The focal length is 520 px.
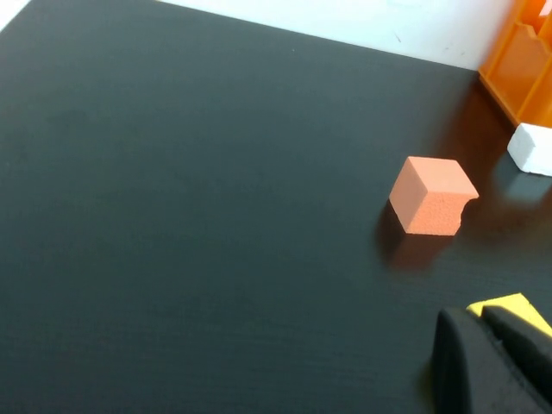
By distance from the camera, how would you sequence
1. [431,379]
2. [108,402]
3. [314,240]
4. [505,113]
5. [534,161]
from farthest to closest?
1. [505,113]
2. [534,161]
3. [314,240]
4. [431,379]
5. [108,402]

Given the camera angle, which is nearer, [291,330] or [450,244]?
[291,330]

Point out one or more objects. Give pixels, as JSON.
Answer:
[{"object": "yellow cube", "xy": [517, 309]}]

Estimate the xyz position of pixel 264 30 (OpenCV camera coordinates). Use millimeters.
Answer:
(-9, -192, 546)

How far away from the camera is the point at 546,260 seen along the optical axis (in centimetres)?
35.5

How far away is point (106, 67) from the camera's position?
42.1 cm

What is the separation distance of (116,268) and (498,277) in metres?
0.231

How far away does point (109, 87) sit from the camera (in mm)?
399

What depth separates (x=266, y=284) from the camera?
28.4 centimetres

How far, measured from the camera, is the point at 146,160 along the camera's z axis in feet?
1.122

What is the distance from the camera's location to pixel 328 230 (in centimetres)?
32.8

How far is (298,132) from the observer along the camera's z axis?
16.15 inches

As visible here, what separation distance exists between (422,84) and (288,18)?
0.512 ft

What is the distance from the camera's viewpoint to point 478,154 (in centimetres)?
44.6

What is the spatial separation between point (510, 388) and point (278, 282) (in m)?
0.211

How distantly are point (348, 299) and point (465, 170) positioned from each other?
7.60 inches

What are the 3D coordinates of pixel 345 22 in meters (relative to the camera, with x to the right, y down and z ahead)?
(0.077, -0.204, 0.557)

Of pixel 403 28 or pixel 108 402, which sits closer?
pixel 108 402
